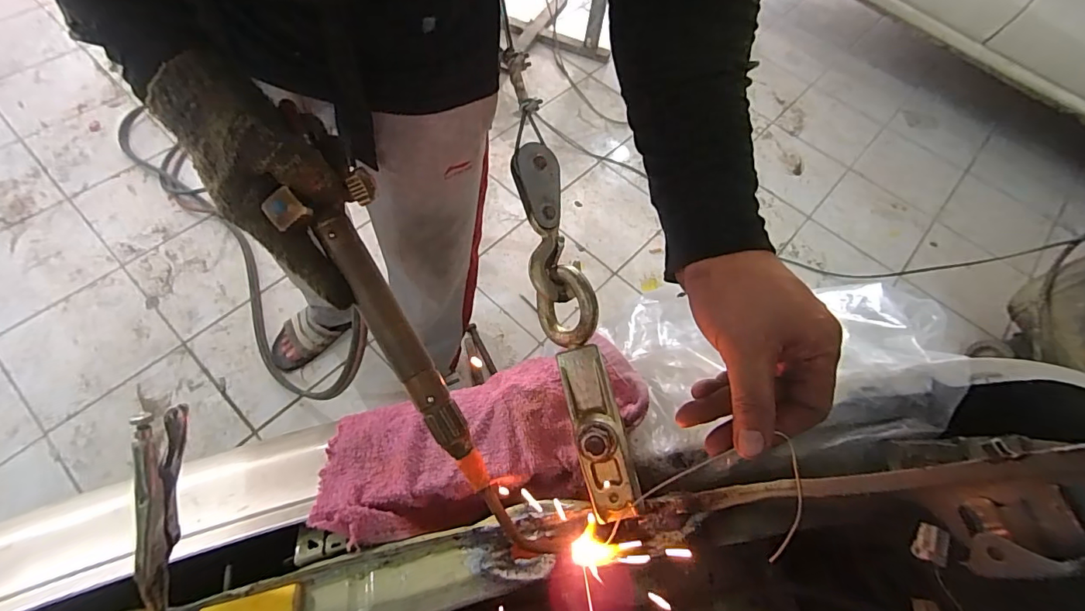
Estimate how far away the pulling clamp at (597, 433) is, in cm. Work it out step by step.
Endpoints: (580, 346), (618, 520)
Actual span ≈ 13.9 cm
Span in the image = sqrt((618 - 580)^2 + (520 - 346)^2) = 178 px
Focal length ≈ 480 px
Depth = focal length * actual span / span in the image = 480 * 13.9 / 178 = 37.5 cm
